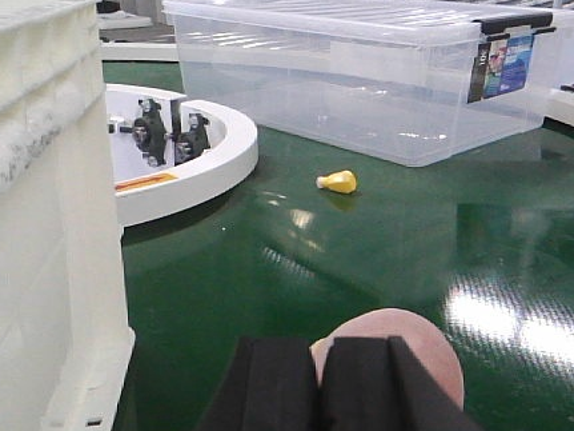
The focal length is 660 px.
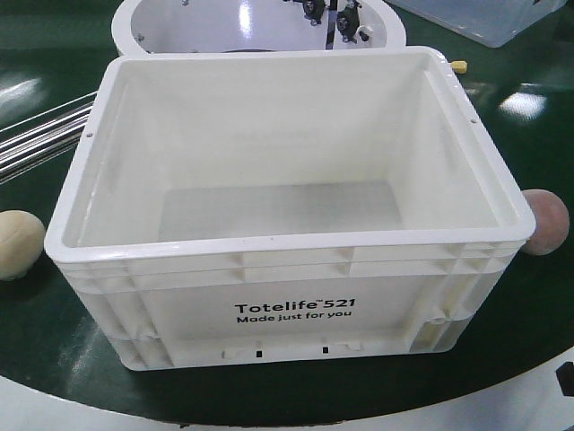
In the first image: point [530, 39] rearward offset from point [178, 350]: 0.448m
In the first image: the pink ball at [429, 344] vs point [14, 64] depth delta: 0.091m
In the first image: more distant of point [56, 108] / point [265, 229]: point [265, 229]
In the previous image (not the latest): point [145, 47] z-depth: 1.646m
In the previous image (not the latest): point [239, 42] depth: 1.025m
